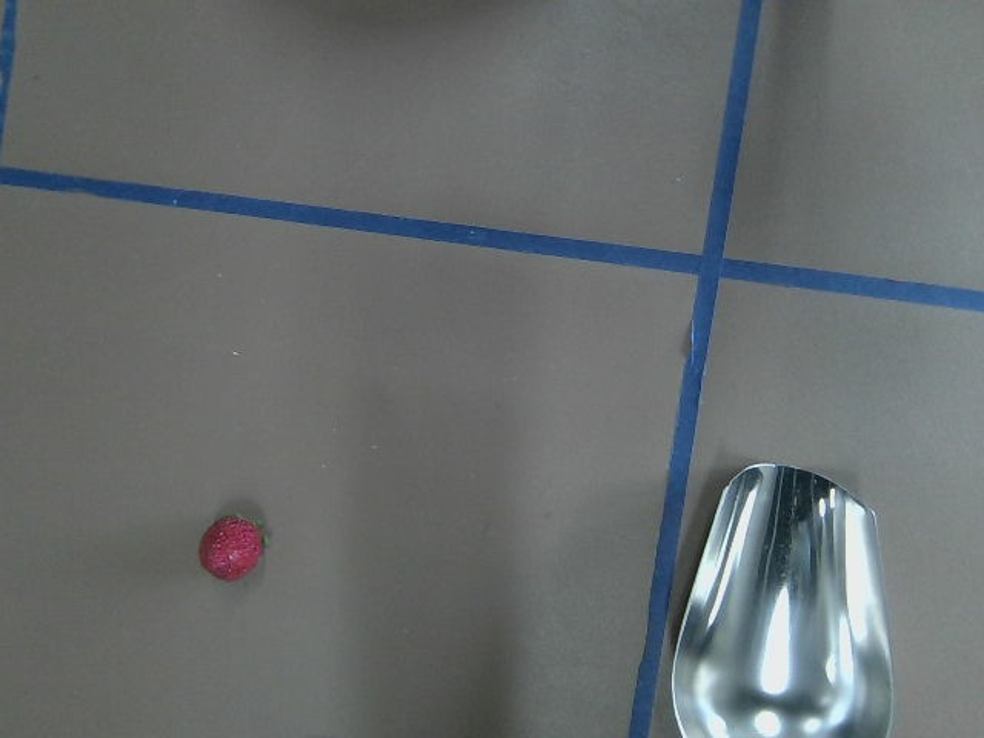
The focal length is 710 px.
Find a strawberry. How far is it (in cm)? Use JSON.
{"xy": [231, 549], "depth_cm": 35.9}
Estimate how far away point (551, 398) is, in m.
0.37
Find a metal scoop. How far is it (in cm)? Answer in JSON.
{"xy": [784, 657], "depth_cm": 33.6}
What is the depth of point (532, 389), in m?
0.37
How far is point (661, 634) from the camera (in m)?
0.36
